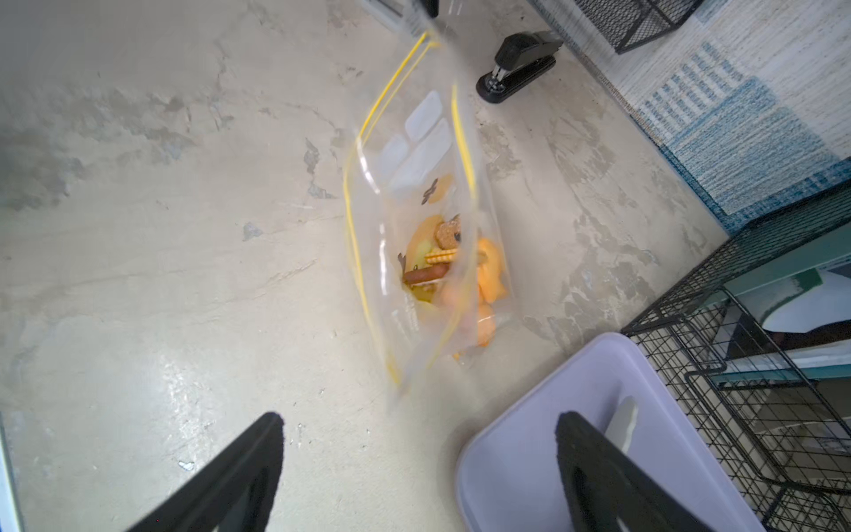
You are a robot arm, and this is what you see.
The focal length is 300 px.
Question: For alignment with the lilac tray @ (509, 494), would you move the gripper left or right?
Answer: right

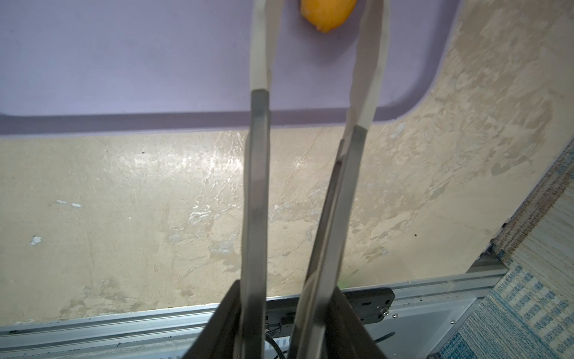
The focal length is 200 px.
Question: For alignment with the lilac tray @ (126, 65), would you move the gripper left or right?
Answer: left

